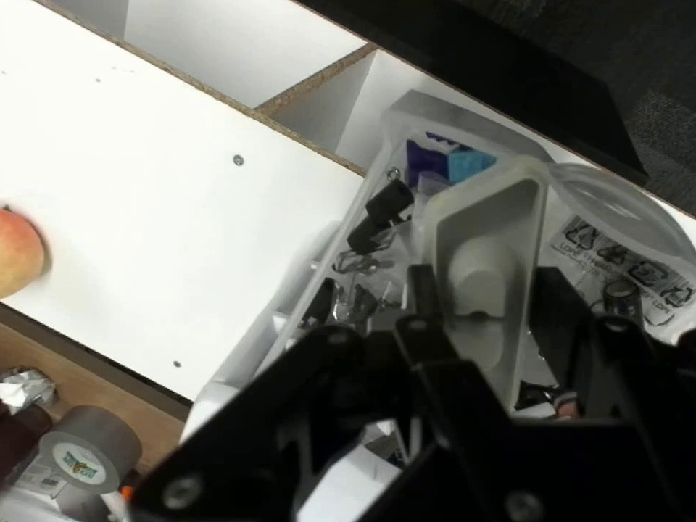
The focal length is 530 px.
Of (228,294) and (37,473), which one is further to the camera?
(37,473)

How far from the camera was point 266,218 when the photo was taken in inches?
15.13

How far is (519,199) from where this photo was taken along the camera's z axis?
0.506ft

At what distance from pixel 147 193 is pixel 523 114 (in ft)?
1.362

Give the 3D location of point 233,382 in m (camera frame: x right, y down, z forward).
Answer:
(-0.050, 0.053, 0.236)

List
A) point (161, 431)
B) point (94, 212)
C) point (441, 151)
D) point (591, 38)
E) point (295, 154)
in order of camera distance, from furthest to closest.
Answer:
point (591, 38), point (161, 431), point (94, 212), point (295, 154), point (441, 151)

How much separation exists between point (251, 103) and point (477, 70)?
283mm

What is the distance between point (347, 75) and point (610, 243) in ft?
1.242

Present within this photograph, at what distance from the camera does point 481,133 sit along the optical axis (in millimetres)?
175

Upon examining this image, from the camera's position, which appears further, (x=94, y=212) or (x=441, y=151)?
(x=94, y=212)

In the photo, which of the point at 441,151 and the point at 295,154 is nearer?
the point at 441,151

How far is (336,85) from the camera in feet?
1.623

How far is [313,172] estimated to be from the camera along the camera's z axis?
1.165ft

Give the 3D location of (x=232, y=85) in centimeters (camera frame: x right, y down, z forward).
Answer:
(-14.1, -21.6, 67.1)

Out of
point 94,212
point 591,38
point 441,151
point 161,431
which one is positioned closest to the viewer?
point 441,151

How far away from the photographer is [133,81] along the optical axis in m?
0.363

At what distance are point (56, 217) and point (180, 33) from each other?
322mm

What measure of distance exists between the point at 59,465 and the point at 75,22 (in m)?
0.584

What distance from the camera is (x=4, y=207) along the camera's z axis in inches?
17.95

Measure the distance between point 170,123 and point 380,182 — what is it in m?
0.217

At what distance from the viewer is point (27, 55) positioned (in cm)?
37.8

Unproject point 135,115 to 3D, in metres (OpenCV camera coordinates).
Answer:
(-0.144, -0.099, 0.375)

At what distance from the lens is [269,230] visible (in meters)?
0.388
